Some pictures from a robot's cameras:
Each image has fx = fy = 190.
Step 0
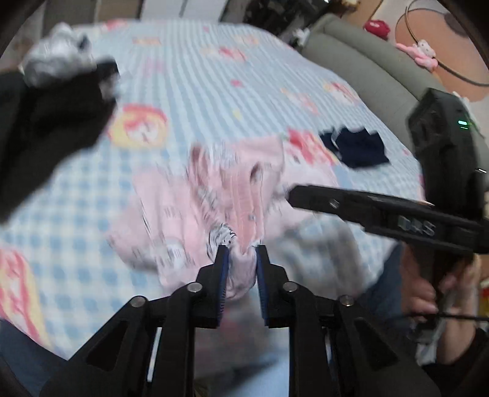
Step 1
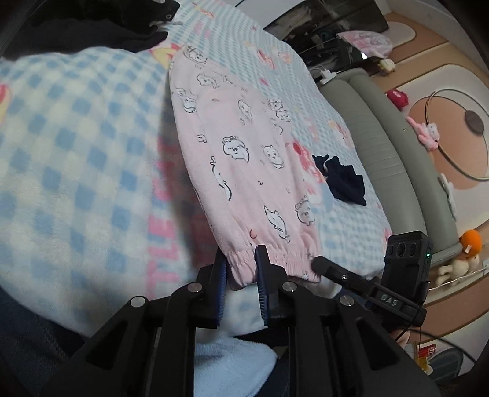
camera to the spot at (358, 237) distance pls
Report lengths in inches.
16.8
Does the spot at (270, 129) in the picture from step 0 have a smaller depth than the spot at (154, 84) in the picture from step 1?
Nope.
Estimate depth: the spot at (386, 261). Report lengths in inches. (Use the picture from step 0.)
11.0
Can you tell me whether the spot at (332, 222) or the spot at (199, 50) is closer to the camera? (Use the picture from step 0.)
spot at (332, 222)
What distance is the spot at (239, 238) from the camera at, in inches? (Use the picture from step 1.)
4.8
